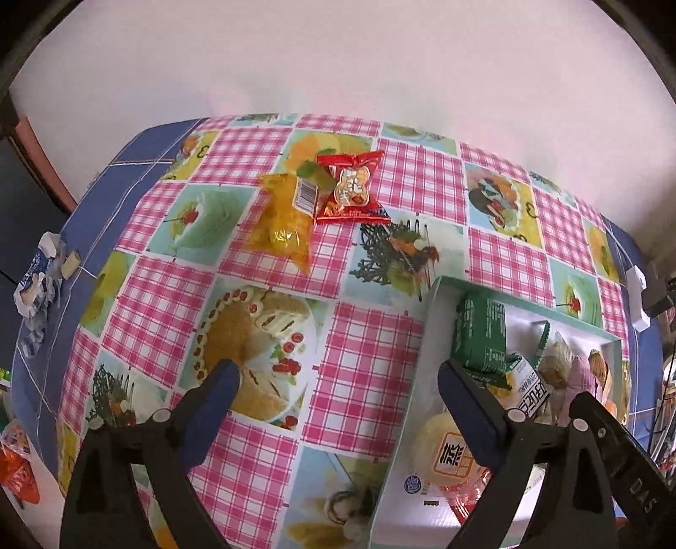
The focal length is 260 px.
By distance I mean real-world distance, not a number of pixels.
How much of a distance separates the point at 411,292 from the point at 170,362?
235 mm

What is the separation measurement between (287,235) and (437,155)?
0.248m

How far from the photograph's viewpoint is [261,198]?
0.282 m

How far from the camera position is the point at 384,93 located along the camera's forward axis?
11.68 inches

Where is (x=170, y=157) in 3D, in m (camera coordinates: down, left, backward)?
(-0.227, 0.286, -0.337)

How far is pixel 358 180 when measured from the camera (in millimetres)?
226

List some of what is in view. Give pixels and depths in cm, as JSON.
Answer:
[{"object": "yellow packet", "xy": [284, 220], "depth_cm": 21.1}, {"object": "pink checked cloth", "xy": [249, 156], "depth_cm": 31.3}, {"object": "green packet", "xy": [479, 334], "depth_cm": 17.8}, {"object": "red packet", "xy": [352, 190], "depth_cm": 22.9}]

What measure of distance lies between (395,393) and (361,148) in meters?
0.295

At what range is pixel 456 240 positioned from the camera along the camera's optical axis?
25.7 centimetres

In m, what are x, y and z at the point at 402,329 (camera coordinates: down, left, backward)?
(0.034, -0.057, -0.217)

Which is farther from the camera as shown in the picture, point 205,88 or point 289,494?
point 205,88

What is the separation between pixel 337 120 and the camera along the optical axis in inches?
13.38

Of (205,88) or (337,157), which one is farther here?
(205,88)

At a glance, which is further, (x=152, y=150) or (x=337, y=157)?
(x=152, y=150)

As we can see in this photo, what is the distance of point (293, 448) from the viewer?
6.89 inches

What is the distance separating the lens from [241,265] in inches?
9.61

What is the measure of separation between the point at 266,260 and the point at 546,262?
13.09 inches

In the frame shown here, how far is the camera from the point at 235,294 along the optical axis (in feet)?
0.756
